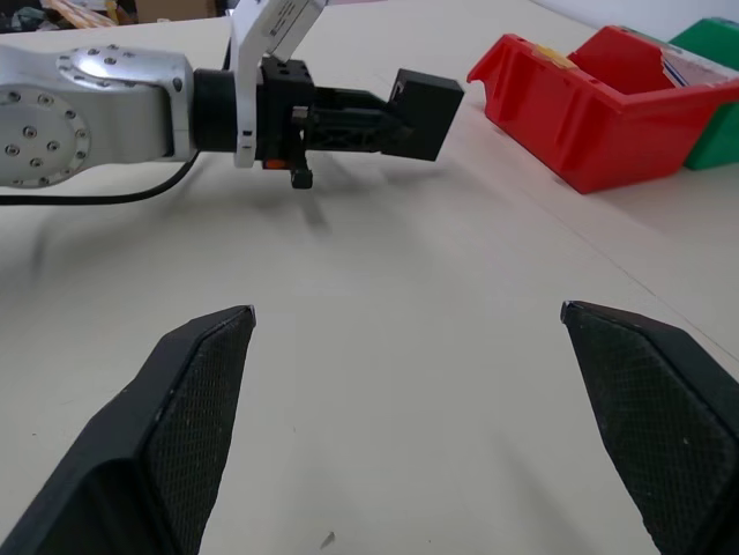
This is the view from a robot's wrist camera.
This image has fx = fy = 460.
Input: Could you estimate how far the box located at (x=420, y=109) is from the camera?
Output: Maybe 30.1 cm.
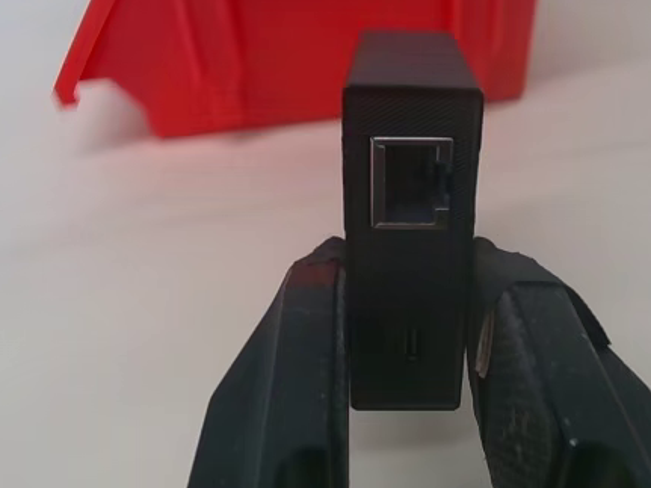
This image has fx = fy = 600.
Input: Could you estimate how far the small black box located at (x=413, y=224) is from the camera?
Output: Maybe 8.2 cm.
